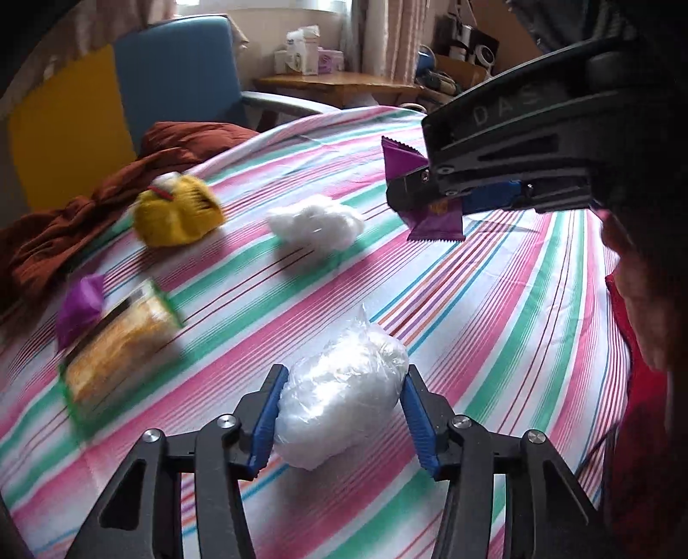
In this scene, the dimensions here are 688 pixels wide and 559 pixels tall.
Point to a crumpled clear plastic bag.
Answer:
[340, 400]

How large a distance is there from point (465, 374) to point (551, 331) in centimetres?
9.7

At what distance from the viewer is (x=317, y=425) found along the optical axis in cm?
8.7

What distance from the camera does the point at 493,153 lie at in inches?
2.07

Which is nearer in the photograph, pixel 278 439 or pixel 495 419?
pixel 278 439

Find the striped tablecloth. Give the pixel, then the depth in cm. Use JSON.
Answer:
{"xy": [495, 301], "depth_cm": 17.5}

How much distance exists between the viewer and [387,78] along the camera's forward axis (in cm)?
94.8

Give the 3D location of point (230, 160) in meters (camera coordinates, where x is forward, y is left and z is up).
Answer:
(0.266, 0.136, 0.171)

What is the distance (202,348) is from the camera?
140mm

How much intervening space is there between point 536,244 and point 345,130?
0.321 m

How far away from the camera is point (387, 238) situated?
0.209m

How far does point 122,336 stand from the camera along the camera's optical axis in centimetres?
11.3

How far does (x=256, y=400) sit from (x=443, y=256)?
175 mm

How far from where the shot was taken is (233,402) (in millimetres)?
123

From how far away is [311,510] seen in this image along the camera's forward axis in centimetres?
9.4

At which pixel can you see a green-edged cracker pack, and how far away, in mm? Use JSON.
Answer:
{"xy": [118, 348], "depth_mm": 110}

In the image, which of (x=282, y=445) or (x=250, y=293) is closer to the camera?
(x=282, y=445)

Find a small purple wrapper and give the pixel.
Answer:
(80, 301)

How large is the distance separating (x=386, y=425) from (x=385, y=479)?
29 millimetres

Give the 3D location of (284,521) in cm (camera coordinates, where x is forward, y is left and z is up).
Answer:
(8.9, 2.7, -10.2)

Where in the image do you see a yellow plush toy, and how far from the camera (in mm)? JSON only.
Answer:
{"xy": [176, 211], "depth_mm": 162}

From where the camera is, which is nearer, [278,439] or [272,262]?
[278,439]
